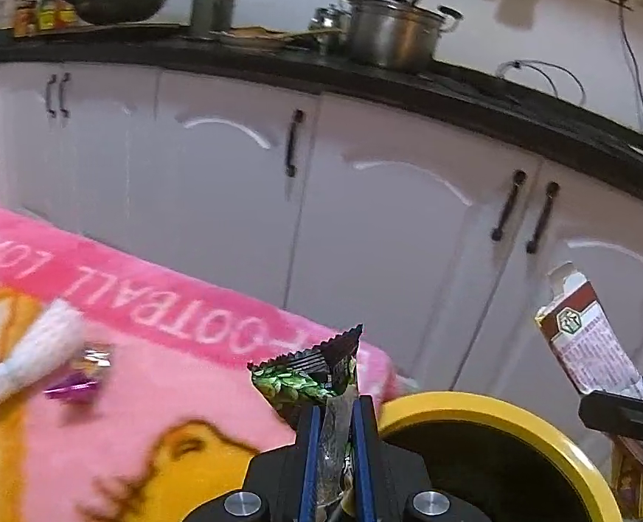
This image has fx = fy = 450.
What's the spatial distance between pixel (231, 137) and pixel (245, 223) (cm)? Straight line: 18.3 cm.
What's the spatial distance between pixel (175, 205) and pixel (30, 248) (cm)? Straight line: 59.6 cm.
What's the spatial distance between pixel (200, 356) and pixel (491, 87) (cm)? Straight line: 98.5 cm.
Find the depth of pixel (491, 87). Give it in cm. That's 101.0 cm.
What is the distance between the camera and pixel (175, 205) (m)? Close to 1.008 m.
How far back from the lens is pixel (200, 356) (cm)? It's 33.4 cm away.
